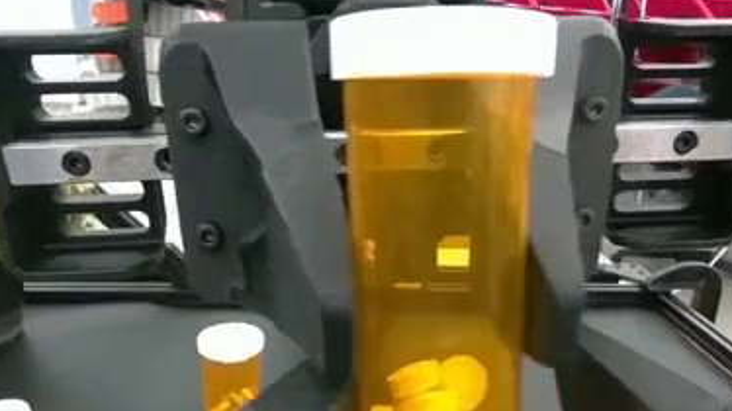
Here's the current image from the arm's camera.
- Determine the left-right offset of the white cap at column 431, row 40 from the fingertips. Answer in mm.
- Left 7 millimetres.
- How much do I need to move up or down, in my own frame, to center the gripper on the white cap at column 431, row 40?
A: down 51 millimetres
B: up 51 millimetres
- B
